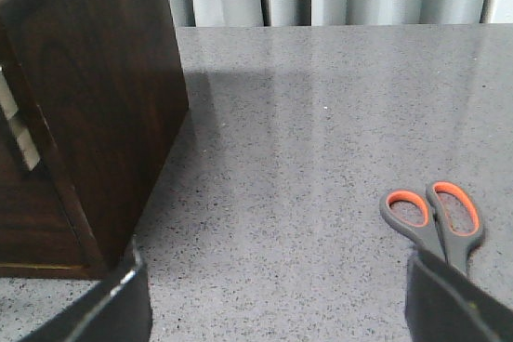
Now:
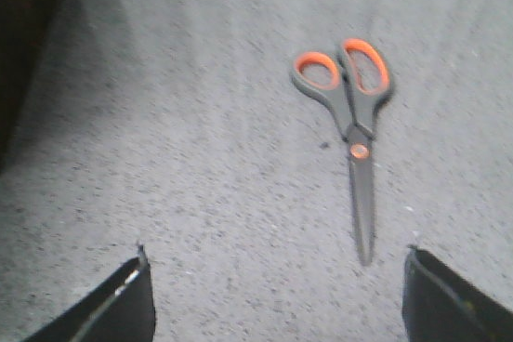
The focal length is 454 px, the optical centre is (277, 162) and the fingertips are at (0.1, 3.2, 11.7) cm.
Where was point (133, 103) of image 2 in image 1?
[235, 223]
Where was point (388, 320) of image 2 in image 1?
out of view
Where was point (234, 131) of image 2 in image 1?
[326, 258]
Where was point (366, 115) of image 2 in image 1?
[459, 257]
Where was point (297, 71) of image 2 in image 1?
[388, 206]
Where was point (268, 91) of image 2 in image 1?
[359, 223]
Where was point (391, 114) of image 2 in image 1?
[485, 260]
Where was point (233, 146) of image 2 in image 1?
[325, 273]
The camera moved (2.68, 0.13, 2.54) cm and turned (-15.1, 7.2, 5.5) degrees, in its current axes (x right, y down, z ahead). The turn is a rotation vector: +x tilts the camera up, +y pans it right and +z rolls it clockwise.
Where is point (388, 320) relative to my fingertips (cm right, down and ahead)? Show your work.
Same point in image 1: out of view, so can't triangulate
Depth by eye ≈ 25.2 cm
Right of the camera = (x - centre x) · depth / focal length = (388 - 277) · 25.2 / 454 = 6.2 cm
Down from the camera = (y - centre y) · depth / focal length = (320 - 162) · 25.2 / 454 = 8.8 cm
Offset = (right, down, depth) - fingertips = (6.2, 8.8, 25.2) - (0.1, 3.2, 11.7) = (6.1, 5.6, 13.5) cm
Is that point where the fingertips would close? no
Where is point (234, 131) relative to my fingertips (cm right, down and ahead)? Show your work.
Same point in image 1: (326, 258)
Lens distortion: small
Corrected for the turn = (326, 258) rotated by (15.1, -7.2, -5.5) degrees = (271, 134)
Disparity in x = 271 - 234 = 37 px
Pixels from centre = 271 - 277 = -6 px
Depth = (focal length · move right - pixels from centre · move ahead) / disparity = (454 · 2.68 - (-6) · 2.54) / 37 = (1216.72 - (-15.24)) / 37 = 1231.96 / 37 = 33.3 cm
Right of the camera = (x - centre x) · depth / focal length = (234 - 277) · 33.3 / 454 = -3.2 cm
Down from the camera = (y - centre y) · depth / focal length = (131 - 162) · 33.3 / 454 = -2.3 cm
Offset = (right, down, depth) - fingertips = (-3.2, -2.3, 33.3) - (0.1, 3.2, 11.7) = (-3.3, -5.5, 21.6) cm
Is that point where the fingertips would close? no
